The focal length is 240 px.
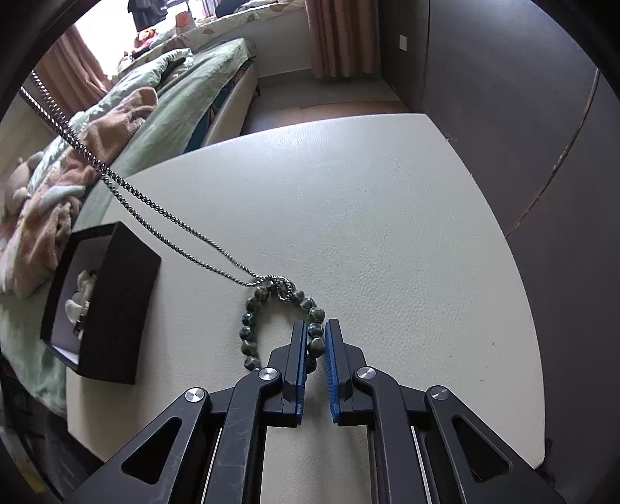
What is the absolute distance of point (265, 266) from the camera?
16.3cm

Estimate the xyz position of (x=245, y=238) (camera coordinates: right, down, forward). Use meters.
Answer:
(-0.052, -0.022, 0.177)

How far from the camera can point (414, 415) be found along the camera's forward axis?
0.060 meters

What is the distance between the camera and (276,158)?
215mm

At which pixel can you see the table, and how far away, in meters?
(387, 232), 0.160 meters

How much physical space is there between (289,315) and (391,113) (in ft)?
3.948

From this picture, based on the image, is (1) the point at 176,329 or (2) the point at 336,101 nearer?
(1) the point at 176,329

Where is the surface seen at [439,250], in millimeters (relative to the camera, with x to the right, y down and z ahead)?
(86, -11, 147)

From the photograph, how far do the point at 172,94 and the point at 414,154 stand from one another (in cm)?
66.0

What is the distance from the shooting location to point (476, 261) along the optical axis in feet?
0.452

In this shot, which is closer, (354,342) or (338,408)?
(338,408)

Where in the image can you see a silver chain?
[154, 209]

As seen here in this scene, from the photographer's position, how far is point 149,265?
16.8cm

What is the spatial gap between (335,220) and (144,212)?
0.215 meters

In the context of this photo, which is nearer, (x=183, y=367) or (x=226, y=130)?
(x=183, y=367)

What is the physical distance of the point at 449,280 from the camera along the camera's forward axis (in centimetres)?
13.7

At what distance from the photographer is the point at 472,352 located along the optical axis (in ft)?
0.373

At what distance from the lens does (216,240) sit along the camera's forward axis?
0.181m

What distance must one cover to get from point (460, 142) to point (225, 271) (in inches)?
32.58

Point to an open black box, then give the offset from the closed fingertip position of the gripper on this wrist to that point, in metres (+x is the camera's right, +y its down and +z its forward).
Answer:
(116, 302), offset (-0.145, -0.010, -0.001)
